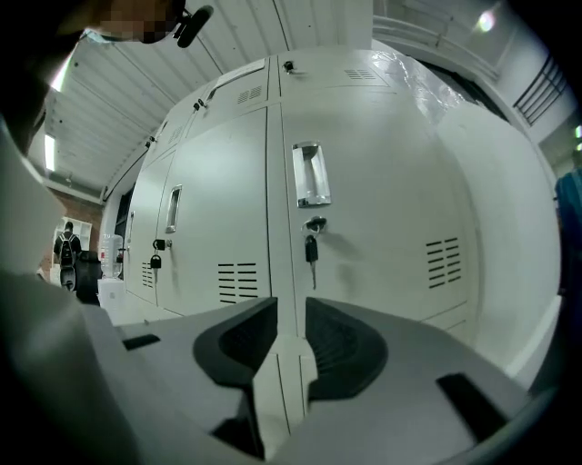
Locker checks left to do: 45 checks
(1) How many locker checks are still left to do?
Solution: There are 45 checks left to do.
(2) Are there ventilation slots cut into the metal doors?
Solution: Yes, there are.
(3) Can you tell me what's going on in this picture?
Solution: A gripper with two dark fingertips is facing a row of pale metal lockers with keys in their locks, in a room with a ridged ceiling.
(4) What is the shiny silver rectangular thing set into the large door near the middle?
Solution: A recessed door handle.
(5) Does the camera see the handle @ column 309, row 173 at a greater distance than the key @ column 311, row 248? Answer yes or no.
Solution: Yes
